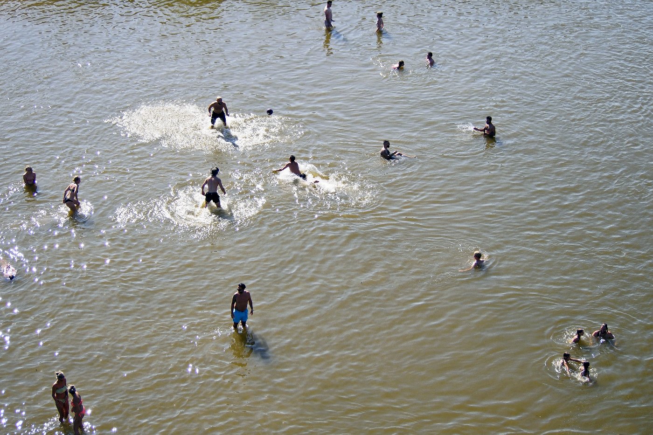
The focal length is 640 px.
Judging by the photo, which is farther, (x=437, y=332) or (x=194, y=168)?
(x=194, y=168)

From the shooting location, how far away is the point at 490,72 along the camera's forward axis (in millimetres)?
26891

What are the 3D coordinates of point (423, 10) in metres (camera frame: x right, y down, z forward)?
(5.04, -10.81, 33.41)

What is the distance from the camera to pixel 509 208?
19344mm

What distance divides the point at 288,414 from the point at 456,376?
3812 millimetres

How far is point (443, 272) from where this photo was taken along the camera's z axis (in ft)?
55.6

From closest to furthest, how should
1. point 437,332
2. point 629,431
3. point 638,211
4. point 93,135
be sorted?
point 629,431 → point 437,332 → point 638,211 → point 93,135

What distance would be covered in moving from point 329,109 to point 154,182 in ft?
24.9

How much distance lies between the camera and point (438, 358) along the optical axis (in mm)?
14672

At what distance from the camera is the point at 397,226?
1875 centimetres

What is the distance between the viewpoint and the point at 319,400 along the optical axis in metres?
13.8

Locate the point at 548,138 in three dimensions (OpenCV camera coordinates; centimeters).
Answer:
(779, -276, 2250)

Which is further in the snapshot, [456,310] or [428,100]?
[428,100]

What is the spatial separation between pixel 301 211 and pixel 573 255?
7.85 meters

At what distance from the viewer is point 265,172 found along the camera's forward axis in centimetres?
2125

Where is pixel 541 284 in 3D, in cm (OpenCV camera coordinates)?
(555, 172, 1655)

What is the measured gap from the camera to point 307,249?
1808cm

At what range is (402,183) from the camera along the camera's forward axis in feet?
67.7

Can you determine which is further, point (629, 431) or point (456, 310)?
point (456, 310)

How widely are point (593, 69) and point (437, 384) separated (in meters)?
18.2

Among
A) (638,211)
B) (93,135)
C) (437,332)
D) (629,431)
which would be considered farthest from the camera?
(93,135)

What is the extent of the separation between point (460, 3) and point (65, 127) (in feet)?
68.5

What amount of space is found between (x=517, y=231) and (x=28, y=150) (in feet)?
56.1
